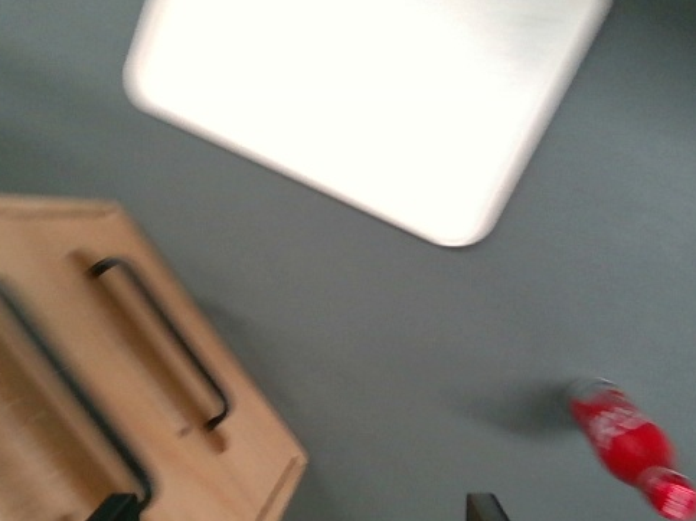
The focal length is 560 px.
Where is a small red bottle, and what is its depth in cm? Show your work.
Position in the image: (630, 444)
Edge pixels: (612, 473), (657, 427)
Size in the image = √((657 − 612)² + (473 − 427)²) = 64 px
Physical size ≈ 5.1 cm
Distance = focal length × physical size / size in the image = 560 × 5.1 / 64 = 44.6 cm
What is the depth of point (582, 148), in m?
0.504
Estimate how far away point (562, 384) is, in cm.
54.7
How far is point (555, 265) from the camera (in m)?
0.527
